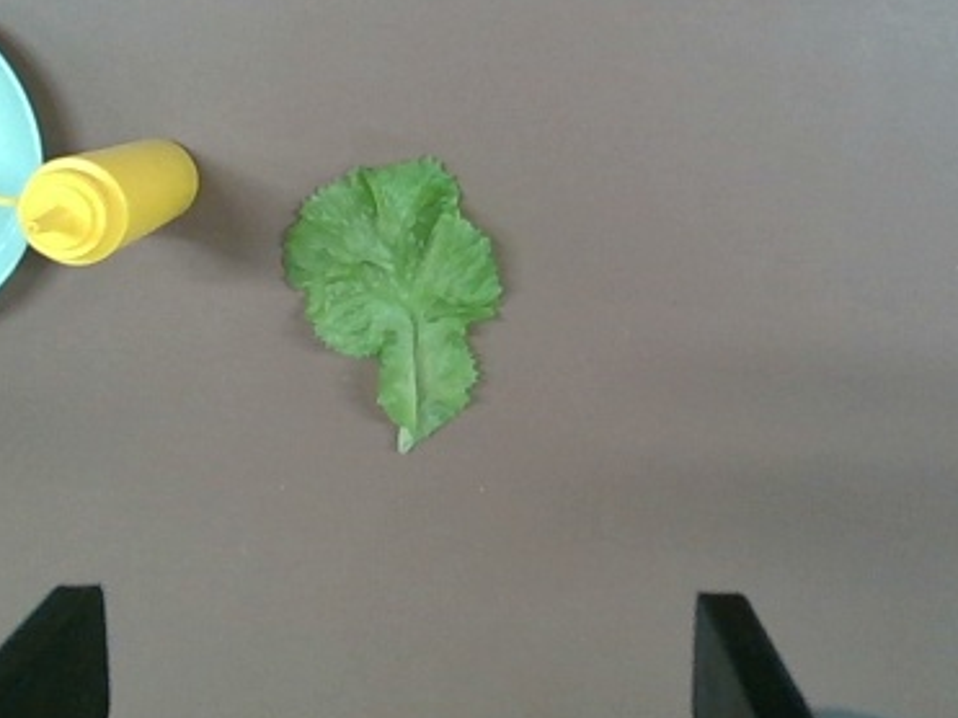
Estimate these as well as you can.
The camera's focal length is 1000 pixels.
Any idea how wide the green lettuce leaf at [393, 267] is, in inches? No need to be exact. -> 4 inches
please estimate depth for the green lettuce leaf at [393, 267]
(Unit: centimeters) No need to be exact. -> 57 centimeters
